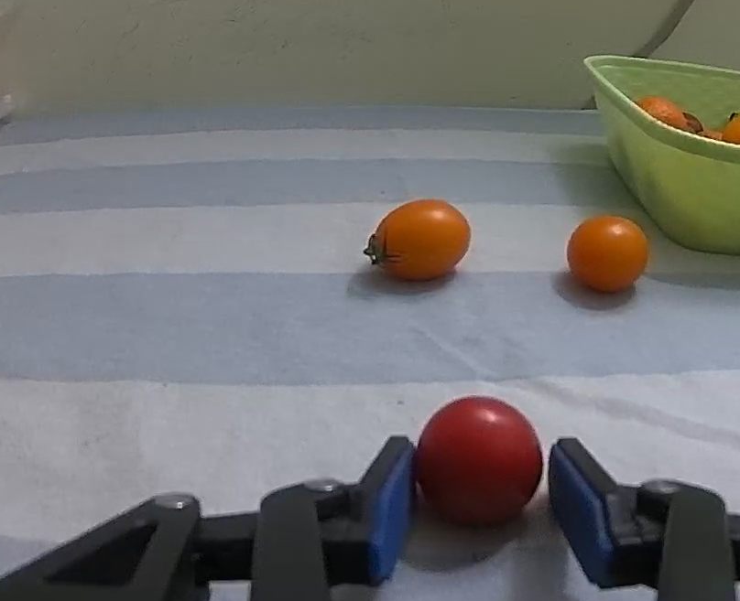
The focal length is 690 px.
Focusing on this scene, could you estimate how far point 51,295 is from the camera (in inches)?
9.79

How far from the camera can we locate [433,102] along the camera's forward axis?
48.2cm

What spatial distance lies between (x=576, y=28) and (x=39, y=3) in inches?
15.43

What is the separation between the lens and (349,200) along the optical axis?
1.040 feet

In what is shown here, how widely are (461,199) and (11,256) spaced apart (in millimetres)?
210

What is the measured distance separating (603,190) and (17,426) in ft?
0.936

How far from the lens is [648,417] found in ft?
0.619

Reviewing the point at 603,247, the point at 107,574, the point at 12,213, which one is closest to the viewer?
the point at 107,574

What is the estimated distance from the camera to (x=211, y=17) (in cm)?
43.8

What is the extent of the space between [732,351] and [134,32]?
0.425 meters

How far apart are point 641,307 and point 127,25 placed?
1.286 feet

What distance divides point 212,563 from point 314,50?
41.8 centimetres

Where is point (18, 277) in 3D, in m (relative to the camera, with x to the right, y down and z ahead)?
(-0.148, -0.009, 0.259)

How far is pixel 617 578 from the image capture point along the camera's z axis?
10.2cm

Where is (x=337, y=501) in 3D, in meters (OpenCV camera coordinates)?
(-0.006, 0.034, 0.113)

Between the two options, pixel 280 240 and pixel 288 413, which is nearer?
pixel 288 413

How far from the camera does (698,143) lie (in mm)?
234

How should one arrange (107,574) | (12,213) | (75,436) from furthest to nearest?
1. (12,213)
2. (75,436)
3. (107,574)

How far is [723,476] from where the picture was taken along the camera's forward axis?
167mm

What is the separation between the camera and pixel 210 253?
274 millimetres

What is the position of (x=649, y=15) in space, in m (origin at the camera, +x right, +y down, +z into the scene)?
(0.201, -0.215, 0.446)

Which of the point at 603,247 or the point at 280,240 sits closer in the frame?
the point at 603,247

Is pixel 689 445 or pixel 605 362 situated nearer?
pixel 689 445
